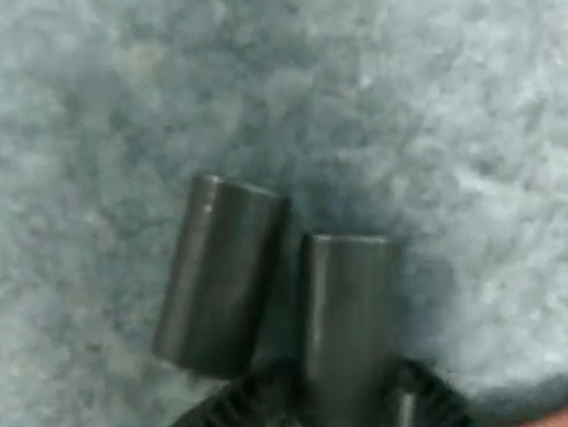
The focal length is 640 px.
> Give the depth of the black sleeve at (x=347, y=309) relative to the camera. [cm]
10.7 cm
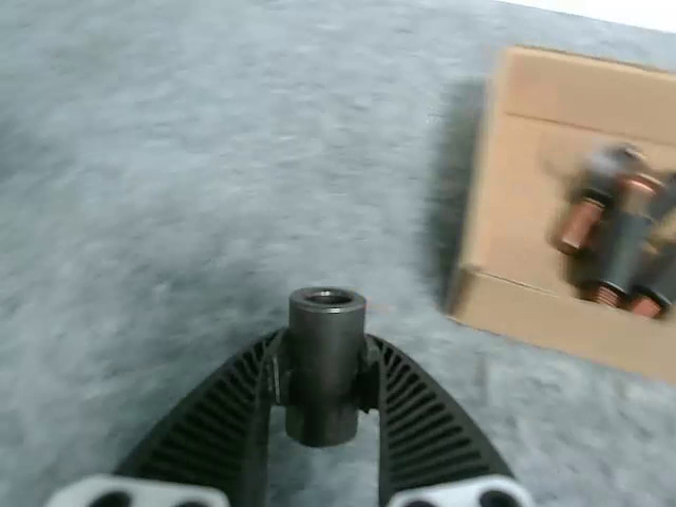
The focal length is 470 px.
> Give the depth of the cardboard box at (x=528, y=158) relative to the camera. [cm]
26.5 cm
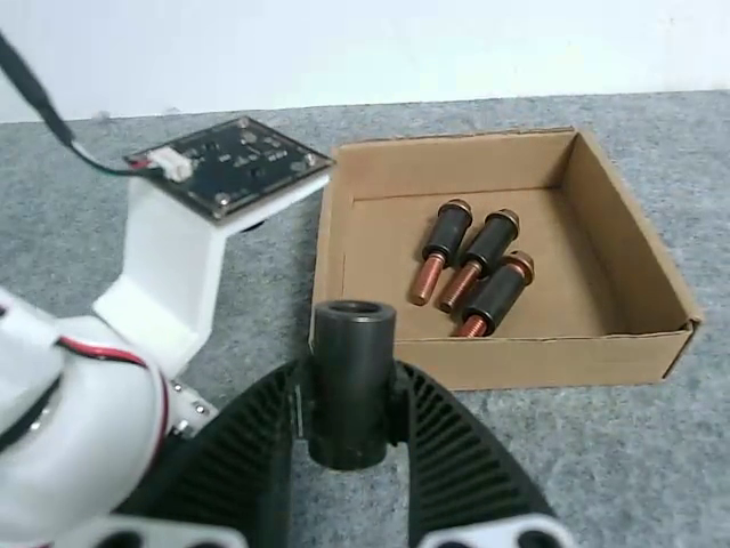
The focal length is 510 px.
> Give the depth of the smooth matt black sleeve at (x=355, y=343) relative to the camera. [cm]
10.9 cm
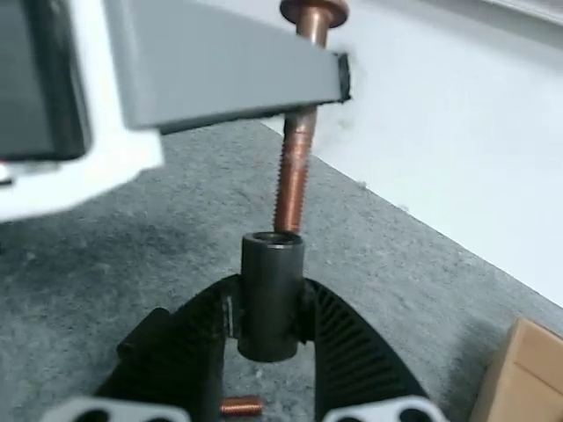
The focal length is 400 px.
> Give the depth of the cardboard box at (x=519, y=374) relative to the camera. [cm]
31.6 cm
